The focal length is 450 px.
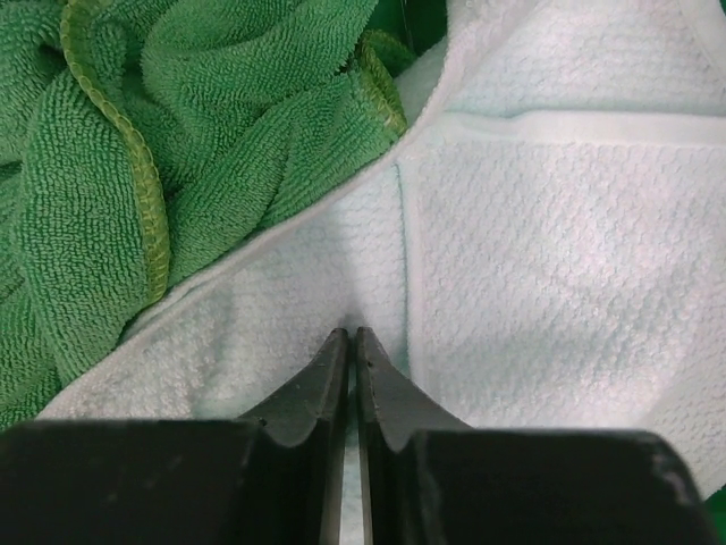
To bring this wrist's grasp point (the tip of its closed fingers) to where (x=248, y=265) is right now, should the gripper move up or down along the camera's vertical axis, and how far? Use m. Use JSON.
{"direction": "up", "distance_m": 0.024}

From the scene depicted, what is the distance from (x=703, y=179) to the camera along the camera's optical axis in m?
0.154

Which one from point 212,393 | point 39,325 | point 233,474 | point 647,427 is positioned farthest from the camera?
point 647,427

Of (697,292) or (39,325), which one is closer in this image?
(39,325)

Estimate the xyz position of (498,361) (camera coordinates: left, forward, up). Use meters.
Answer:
(-0.047, 0.152, -0.029)

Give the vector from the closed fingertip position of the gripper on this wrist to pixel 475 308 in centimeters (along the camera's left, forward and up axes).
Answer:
(-4.2, 0.3, 0.9)

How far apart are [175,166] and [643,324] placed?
15.5 centimetres

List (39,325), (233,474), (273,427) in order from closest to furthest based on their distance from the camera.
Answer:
(233,474), (273,427), (39,325)

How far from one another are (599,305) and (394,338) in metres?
0.073

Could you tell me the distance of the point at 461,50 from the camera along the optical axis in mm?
106

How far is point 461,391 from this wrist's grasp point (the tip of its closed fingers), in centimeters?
4.2

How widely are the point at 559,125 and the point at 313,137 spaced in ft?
0.293

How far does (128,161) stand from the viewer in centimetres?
9.6

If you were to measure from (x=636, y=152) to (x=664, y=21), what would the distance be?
0.047 m

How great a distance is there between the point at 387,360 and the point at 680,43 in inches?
6.02

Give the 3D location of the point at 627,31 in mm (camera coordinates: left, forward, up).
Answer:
(-91, 150, 84)

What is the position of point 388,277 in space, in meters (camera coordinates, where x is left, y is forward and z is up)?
(-0.009, 0.149, 0.000)

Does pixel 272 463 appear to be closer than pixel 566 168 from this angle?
Yes

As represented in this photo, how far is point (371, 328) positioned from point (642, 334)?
0.307 ft

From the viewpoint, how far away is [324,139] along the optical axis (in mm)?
109

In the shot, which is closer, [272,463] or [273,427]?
[272,463]

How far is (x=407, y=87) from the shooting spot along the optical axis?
0.123m

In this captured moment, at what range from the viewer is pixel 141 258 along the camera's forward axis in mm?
101

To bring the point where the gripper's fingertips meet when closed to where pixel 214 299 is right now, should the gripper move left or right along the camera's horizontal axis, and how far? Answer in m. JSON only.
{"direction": "left", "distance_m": 0.041}

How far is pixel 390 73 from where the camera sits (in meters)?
0.135

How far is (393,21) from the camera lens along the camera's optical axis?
136mm

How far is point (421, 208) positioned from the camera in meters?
0.147
